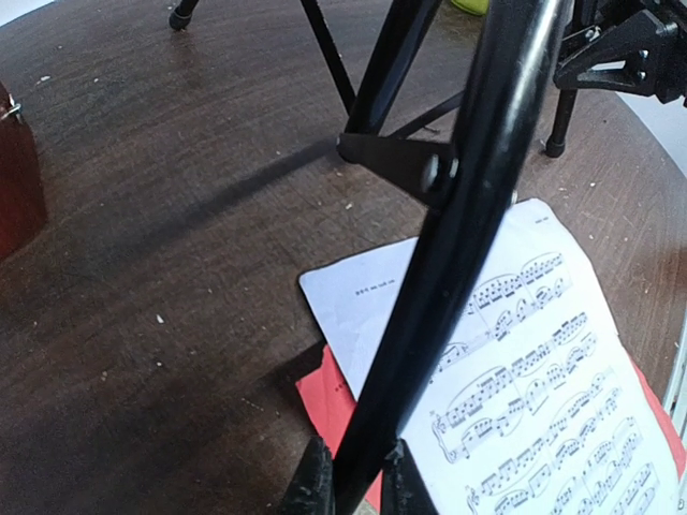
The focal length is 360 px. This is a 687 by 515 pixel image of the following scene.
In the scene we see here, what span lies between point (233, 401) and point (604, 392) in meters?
0.239

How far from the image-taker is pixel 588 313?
0.745 ft

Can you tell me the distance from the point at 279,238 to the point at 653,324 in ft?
1.075

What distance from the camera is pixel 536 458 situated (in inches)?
6.71

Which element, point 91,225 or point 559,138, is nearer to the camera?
point 91,225

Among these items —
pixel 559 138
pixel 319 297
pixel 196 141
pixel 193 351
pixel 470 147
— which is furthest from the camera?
pixel 559 138

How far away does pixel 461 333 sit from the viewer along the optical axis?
0.192 meters

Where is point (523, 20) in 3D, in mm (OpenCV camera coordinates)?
(27, -39, 44)

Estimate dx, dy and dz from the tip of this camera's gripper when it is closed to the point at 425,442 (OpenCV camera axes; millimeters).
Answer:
(35, 33, 68)

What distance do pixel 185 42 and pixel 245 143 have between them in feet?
0.445

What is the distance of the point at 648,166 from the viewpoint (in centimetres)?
38.6

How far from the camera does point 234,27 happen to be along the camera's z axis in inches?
10.25

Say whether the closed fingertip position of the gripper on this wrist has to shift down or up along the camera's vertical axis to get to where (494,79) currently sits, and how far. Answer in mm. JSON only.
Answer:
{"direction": "up", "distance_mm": 82}

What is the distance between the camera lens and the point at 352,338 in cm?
17.2

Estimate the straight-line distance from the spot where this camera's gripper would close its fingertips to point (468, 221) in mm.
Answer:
74

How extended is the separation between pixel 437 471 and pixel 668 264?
35.9cm

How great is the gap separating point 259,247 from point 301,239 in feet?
0.075

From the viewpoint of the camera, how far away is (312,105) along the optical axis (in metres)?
0.238

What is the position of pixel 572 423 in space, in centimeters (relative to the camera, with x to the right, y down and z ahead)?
(13.9, 9.8, 18.6)

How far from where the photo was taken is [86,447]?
11.9 centimetres

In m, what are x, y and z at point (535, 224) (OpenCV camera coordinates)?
(0.133, -0.032, 0.239)

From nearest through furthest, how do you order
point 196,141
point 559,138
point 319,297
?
1. point 319,297
2. point 196,141
3. point 559,138

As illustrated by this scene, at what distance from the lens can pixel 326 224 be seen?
20.0 centimetres

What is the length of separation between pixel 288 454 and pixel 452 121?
26.2 cm

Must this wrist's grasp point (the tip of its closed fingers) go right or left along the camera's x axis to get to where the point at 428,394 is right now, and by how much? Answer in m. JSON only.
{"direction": "right", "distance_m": 0.037}

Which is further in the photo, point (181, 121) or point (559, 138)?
point (559, 138)

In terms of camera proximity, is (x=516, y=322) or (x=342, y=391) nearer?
(x=342, y=391)
